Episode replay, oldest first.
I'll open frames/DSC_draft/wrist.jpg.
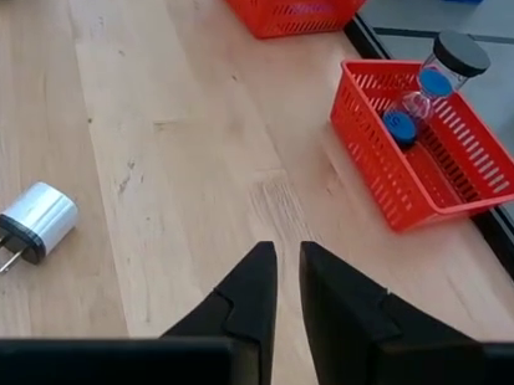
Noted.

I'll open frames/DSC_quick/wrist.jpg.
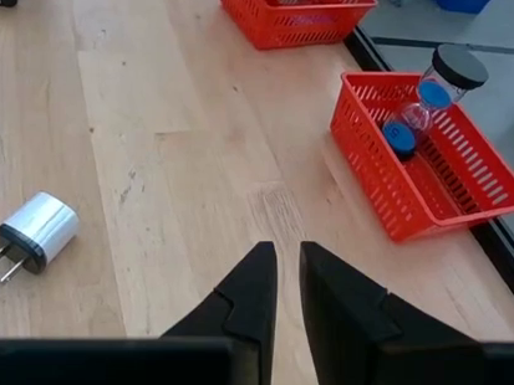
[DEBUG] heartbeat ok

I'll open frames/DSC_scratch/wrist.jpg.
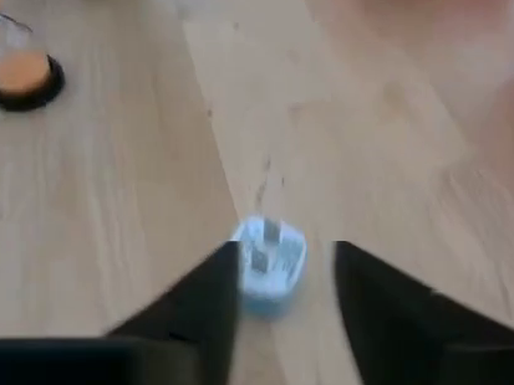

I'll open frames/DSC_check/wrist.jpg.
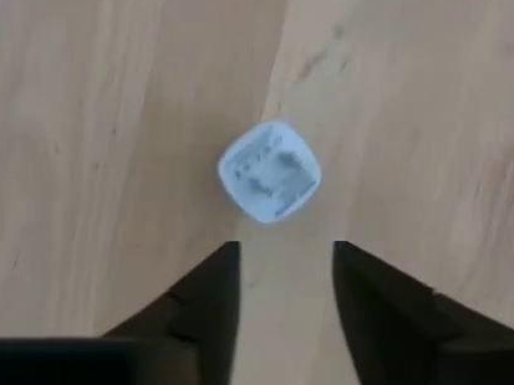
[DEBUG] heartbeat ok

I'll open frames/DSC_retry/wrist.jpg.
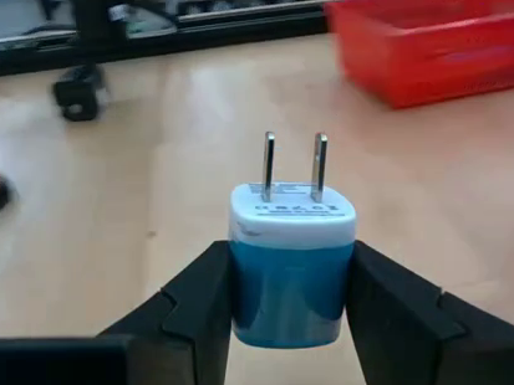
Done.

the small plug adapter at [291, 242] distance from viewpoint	86 millimeters
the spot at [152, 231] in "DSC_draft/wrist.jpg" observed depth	258 millimeters
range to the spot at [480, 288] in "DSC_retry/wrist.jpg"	155 millimeters
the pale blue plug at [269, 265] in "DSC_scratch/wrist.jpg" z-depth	166 millimeters
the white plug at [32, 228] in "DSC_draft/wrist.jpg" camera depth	210 millimeters
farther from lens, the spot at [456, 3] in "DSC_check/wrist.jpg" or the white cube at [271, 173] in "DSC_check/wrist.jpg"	the spot at [456, 3] in "DSC_check/wrist.jpg"
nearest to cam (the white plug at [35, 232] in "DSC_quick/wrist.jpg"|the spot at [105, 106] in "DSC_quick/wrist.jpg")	the white plug at [35, 232] in "DSC_quick/wrist.jpg"
